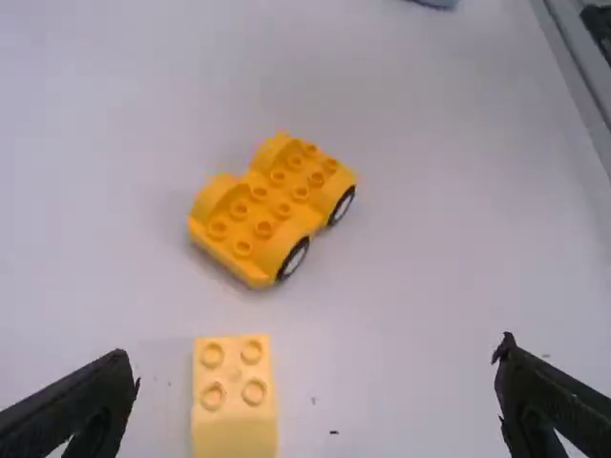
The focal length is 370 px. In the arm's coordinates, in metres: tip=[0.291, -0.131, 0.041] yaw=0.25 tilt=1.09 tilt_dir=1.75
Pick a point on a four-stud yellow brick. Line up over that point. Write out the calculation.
Four-stud yellow brick: pixel (234, 395)
Where the gripper would land: (287, 423)
Offset right in the image ~ -0.023 m
Offset up in the image ~ 0.006 m
Image right, in the arm's axes = (cos(yaw), sin(yaw)) = (cos(0.25), sin(0.25)) = (0.969, 0.247)
Image up, in the arm's axes = (-sin(yaw), cos(yaw)) = (-0.247, 0.969)
Move = offset right * image right + offset up * image up = -0.023 * (0.969, 0.247) + 0.006 * (-0.247, 0.969) = (-0.024, 0.000) m
New position = tip + move = (0.291, -0.131) + (-0.024, 0.000) = (0.267, -0.131) m
Length of the move = sqrt((-0.024)**2 + 0.000**2) = 0.024 m
Already lined up (within 0.02 m)? 0.024 >= 0.02, so no
